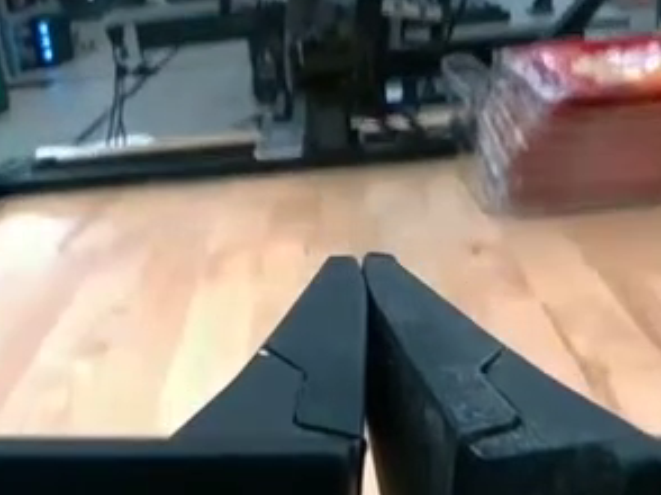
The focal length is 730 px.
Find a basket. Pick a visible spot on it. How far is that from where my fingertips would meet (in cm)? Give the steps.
Where the fingertips would meet: pixel (365, 301), depth ≈ 11.0 cm
Basket: pixel (623, 120), depth ≈ 56.1 cm
Ahead = object depth - fingertip depth = 56.1 - 11.0 = 45.1 cm
Right of the fingertips ≈ 24.2 cm
Down from the fingertips ≈ -6.0 cm
Total distance = √(ahead² + right² + down²) = √(45.1² + 24.2² + (-6.0)²) = 51.5 cm
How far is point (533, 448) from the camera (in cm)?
5.6
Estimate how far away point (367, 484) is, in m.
0.330
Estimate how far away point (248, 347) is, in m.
0.452
